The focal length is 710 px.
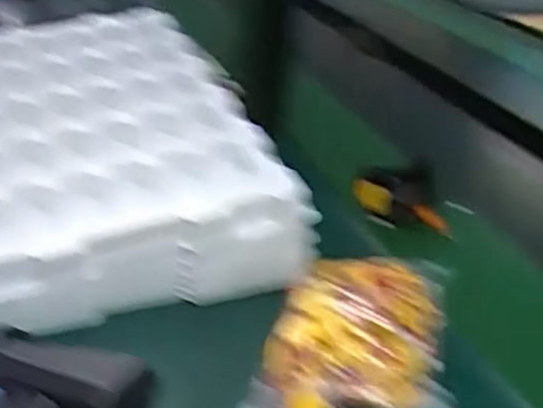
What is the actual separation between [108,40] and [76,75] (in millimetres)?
83

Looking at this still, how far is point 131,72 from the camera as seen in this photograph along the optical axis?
719mm

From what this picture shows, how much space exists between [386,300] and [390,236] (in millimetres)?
174

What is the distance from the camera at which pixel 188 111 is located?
640mm

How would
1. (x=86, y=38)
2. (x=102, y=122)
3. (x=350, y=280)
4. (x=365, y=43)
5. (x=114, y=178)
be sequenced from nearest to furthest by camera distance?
(x=350, y=280)
(x=114, y=178)
(x=102, y=122)
(x=86, y=38)
(x=365, y=43)

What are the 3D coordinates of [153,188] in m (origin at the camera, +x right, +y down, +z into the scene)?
(-0.092, -0.012, 0.554)

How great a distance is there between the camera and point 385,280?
0.477m

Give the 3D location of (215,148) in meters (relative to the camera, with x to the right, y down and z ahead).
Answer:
(-0.044, -0.044, 0.562)

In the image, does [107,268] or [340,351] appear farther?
[107,268]

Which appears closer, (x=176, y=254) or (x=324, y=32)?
(x=176, y=254)

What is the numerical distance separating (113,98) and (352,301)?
325 millimetres

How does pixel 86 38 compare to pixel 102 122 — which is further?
pixel 86 38

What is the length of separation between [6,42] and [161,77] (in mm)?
196

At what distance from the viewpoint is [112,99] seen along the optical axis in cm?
66.1

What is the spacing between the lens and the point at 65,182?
1.754 ft

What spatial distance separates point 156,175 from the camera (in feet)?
1.815

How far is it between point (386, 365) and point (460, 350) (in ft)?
0.212

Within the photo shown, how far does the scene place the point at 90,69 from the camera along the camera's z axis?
0.727 meters

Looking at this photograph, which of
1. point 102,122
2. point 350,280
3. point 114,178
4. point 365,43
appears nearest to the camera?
point 350,280

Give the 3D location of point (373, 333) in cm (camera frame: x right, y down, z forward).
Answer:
(6.3, 7.9, 43.4)

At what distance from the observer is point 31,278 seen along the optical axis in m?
0.461

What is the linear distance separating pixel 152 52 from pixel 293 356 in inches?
16.17

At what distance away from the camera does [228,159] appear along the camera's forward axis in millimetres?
563
